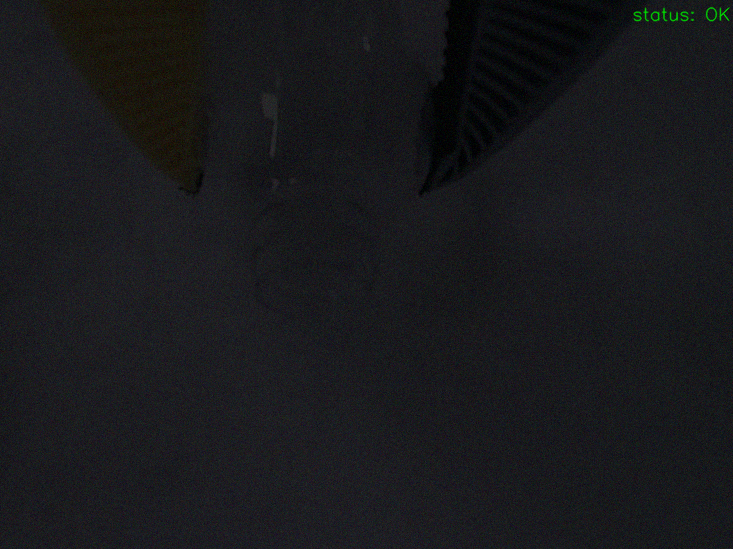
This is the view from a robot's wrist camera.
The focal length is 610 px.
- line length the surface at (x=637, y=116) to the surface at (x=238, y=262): 4 inches.
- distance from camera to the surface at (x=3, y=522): 4 inches.
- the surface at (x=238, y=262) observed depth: 5 inches.
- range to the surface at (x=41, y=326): 5 inches.
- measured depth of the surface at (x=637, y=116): 6 inches.
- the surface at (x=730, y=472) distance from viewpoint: 5 inches.
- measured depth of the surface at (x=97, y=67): 4 inches.
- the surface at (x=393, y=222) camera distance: 5 inches.
